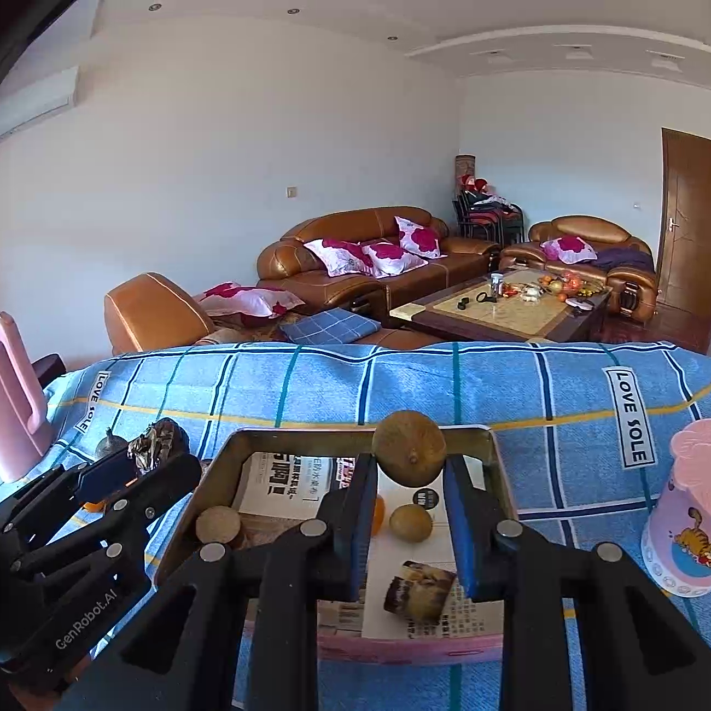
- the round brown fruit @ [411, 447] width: 2.6 centimeters
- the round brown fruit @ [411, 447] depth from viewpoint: 11.4 centimeters
